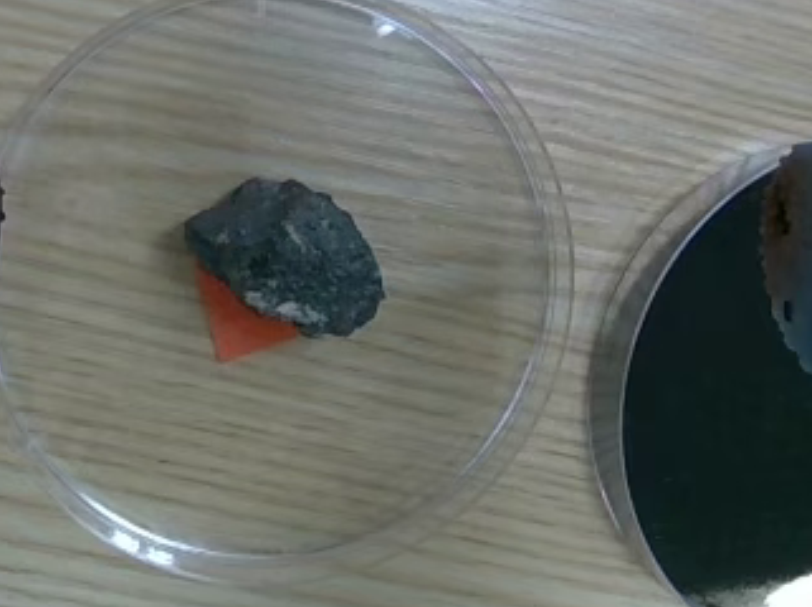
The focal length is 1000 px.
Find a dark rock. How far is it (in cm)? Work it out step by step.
Pixel: (287, 251)
Endpoints: (228, 198), (367, 320)
Size in pixels = √((367 - 228)² + (320 - 198)²) = 185 px
Actual size ≈ 2.9 cm
Distance from the camera = focal length · actual size / size in pixels = 1000 · 2.9 / 185 = 15.7 cm
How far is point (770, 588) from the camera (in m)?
0.176
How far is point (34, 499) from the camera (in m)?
0.161
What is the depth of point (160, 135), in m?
0.163
